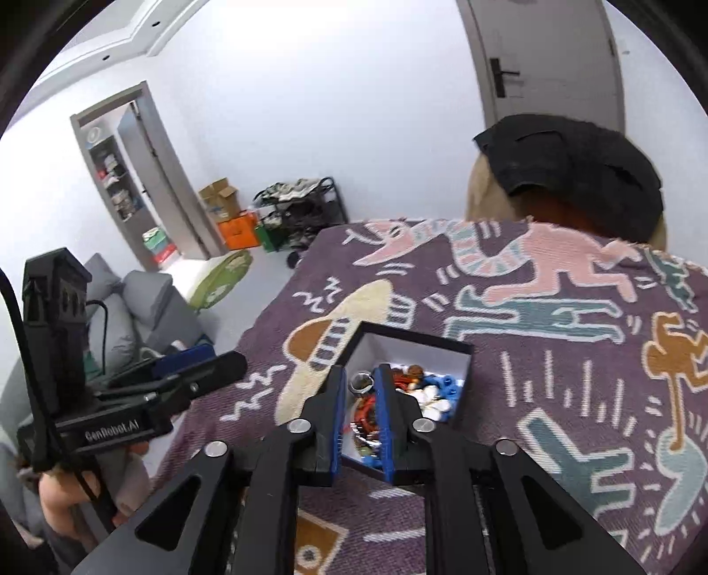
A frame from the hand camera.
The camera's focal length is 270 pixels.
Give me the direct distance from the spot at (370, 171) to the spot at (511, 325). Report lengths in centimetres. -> approx. 162.3 cm
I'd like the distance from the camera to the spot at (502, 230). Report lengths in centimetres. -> approx. 35.2 cm
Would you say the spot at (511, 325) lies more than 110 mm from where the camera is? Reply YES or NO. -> YES
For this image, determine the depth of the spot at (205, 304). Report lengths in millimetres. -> approx. 1930 mm
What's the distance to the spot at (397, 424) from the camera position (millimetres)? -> approx. 75 mm
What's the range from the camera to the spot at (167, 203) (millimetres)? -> approx. 2190 mm
